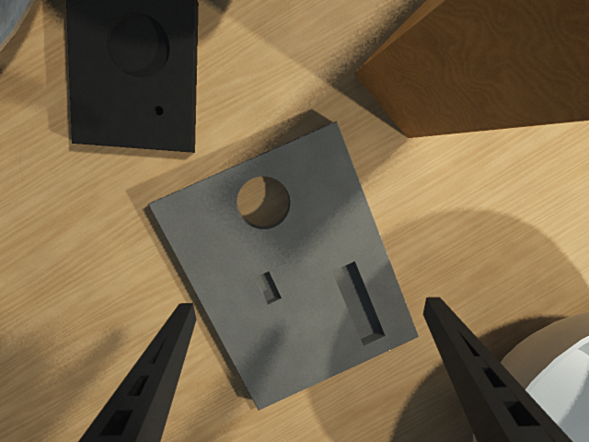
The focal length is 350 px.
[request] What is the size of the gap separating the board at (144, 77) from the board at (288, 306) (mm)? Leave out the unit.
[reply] 14
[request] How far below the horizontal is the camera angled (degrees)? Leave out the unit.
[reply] 77
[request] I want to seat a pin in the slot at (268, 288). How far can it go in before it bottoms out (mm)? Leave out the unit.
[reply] 5
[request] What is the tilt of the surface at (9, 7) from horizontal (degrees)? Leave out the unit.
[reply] 23
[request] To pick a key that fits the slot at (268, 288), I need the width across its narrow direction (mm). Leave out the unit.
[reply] 9
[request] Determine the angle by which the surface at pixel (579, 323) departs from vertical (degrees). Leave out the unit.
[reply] 23
